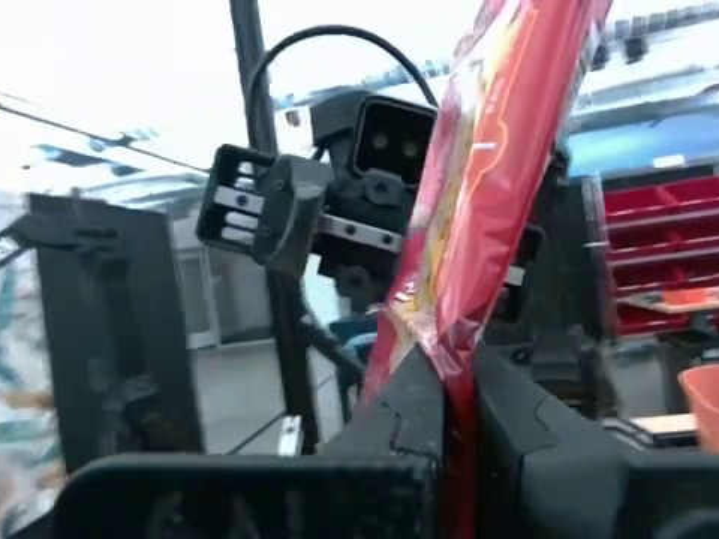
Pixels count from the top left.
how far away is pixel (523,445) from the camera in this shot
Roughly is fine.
It's about 6 centimeters away.
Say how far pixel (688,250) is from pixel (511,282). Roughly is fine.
Straight line: 393 centimeters.
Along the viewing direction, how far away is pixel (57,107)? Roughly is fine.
About 323 centimeters from the camera.
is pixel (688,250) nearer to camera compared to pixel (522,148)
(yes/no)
no
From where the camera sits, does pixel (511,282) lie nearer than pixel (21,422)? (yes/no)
yes
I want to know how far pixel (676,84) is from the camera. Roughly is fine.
Approximately 387 centimeters.
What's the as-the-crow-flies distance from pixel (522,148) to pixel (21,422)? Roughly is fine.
Approximately 260 centimeters.
